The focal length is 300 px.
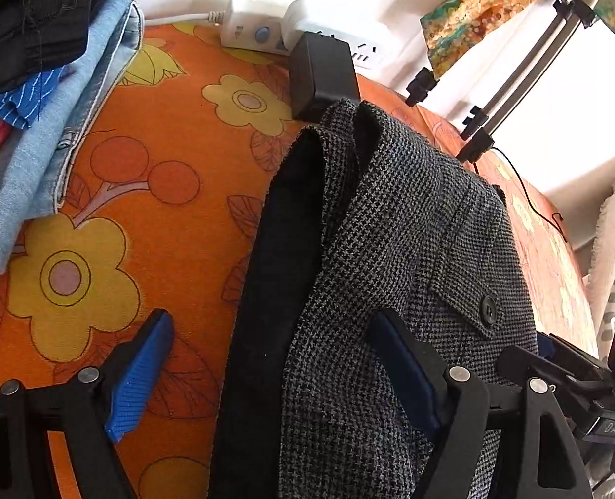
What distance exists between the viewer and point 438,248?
0.137 metres

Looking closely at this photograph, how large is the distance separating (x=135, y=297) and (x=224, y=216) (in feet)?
0.197

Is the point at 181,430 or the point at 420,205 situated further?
the point at 420,205

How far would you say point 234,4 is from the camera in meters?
0.178

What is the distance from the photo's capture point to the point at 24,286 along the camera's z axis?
87 mm

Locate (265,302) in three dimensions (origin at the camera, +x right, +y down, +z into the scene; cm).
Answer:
(-1.4, 1.9, 10.2)

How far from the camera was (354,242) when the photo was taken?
109mm

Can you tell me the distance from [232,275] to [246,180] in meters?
0.057

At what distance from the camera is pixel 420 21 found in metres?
0.216

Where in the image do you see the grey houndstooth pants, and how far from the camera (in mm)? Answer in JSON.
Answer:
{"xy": [403, 278], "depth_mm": 121}

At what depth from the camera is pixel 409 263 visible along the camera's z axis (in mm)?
124

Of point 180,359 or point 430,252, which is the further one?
point 430,252

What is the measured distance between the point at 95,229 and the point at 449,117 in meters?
0.421

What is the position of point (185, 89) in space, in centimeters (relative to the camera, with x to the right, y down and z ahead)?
(-8.2, -11.0, 17.4)

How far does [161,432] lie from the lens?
0.093 m

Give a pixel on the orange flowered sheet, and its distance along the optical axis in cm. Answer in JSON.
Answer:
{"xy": [161, 209], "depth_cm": 13.3}

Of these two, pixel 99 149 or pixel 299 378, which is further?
pixel 99 149

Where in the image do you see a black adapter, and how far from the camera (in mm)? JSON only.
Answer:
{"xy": [319, 71], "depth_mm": 175}

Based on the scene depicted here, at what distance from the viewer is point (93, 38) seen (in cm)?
10.5

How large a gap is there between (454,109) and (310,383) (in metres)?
0.396
